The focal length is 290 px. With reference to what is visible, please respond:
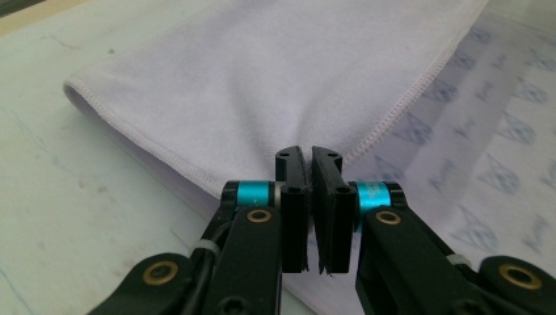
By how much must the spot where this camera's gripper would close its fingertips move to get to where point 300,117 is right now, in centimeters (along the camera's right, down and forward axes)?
(0.4, -3.2, 6.1)

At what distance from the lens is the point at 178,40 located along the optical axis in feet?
0.74

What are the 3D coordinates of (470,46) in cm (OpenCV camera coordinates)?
(18.7, -10.8, 27.5)

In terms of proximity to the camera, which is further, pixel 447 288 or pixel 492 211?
pixel 492 211

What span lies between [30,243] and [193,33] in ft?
0.59

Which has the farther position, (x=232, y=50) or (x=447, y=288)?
(x=232, y=50)

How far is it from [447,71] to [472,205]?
0.13 metres

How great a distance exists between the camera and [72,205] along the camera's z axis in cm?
17.1

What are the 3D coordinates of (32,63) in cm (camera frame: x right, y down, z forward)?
(-20.9, -8.0, 24.0)

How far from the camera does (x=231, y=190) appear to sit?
3.40 inches

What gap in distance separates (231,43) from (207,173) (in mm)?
120

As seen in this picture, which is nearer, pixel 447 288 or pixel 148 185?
pixel 447 288

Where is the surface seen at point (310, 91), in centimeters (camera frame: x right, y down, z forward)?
(2.1, -4.4, 18.8)

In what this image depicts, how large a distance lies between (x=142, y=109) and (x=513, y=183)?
0.834 ft

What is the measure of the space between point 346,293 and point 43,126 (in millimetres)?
232

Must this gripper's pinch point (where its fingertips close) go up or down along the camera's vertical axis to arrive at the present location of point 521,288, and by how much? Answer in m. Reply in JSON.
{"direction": "down", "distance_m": 0.017}

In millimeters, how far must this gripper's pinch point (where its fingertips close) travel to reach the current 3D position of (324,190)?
29

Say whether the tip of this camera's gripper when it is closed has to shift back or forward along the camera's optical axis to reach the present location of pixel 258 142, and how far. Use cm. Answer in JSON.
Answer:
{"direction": "forward", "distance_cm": 5.5}

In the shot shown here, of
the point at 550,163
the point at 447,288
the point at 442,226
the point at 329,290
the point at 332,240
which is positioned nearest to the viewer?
the point at 447,288

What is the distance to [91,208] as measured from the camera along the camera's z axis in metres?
0.17

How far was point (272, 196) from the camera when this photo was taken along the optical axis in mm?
85

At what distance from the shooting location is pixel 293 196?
8.0cm

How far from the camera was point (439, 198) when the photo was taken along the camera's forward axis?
0.598ft

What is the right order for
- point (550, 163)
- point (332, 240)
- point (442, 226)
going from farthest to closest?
1. point (550, 163)
2. point (442, 226)
3. point (332, 240)

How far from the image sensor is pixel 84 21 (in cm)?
27.7

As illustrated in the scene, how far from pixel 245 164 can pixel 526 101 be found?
242 millimetres

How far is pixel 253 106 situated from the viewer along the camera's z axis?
0.18 meters
